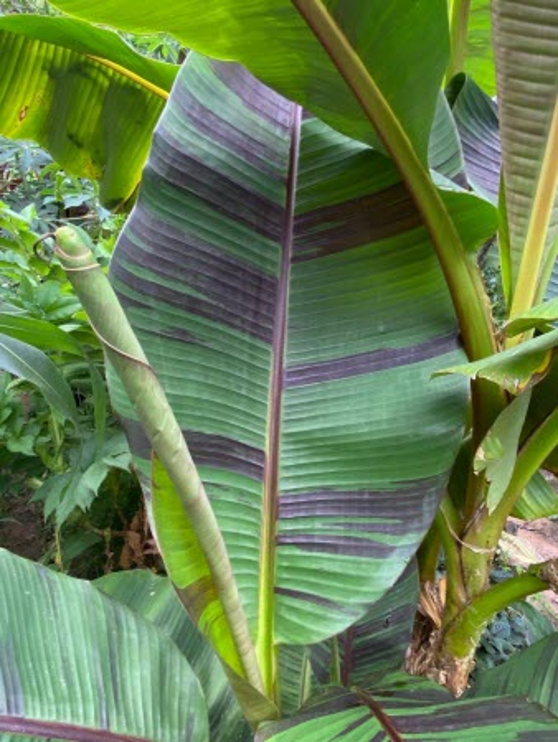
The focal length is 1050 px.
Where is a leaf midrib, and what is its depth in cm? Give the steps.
Location: (276, 426)
Edges: (266, 693), (296, 109)
Apparent size = √((296 − 266)² + (693 − 109)²) = 585 px
Physical size ≈ 87.5 cm
Distance from the camera = focal length × physical size ÷ apparent size = 1050 × 87.5 ÷ 585 = 157.1 cm
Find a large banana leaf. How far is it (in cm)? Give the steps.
Location: (294, 347)
Edges: (235, 65), (349, 624)
Apparent size = √((349 − 235)² + (624 − 65)²) = 571 px
Physical size ≈ 89.3 cm
Distance from the camera = focal length × physical size ÷ apparent size = 1050 × 89.3 ÷ 571 = 164.2 cm
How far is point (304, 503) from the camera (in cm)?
159.8
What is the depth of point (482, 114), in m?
2.17
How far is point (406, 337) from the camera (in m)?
1.63
